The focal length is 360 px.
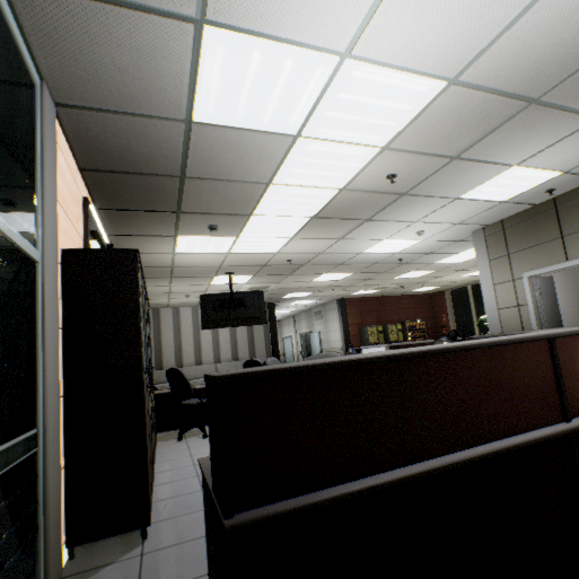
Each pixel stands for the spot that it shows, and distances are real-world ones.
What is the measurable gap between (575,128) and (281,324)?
20515 millimetres

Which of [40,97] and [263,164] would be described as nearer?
[40,97]

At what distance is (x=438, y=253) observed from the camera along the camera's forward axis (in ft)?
29.7

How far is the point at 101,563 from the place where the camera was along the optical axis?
96.0 inches

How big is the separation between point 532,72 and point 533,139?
4.16 ft

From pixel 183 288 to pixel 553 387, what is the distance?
9.53 metres

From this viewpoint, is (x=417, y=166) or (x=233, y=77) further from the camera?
(x=417, y=166)

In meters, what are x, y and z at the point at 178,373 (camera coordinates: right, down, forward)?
(-1.77, 1.37, 5.97)

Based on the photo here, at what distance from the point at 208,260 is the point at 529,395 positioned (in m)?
6.70

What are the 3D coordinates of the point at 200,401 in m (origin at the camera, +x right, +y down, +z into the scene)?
(-1.47, 1.88, 6.10)

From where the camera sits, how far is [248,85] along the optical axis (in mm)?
2828

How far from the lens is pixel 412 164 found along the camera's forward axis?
168 inches

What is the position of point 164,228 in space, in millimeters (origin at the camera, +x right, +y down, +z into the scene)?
(-1871, -910, 5620)

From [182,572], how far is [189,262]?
6.05m

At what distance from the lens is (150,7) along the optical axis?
7.18 ft

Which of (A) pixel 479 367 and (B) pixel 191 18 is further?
(B) pixel 191 18

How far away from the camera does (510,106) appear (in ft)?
10.9

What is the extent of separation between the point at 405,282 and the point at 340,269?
457 cm

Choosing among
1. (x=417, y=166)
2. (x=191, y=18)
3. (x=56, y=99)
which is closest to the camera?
(x=191, y=18)

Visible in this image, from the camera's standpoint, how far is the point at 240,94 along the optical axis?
292 centimetres

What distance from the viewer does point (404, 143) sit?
12.5 feet

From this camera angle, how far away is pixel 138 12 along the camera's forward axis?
2.20 metres

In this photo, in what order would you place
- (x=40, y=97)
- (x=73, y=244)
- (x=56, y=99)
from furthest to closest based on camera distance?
(x=73, y=244), (x=56, y=99), (x=40, y=97)
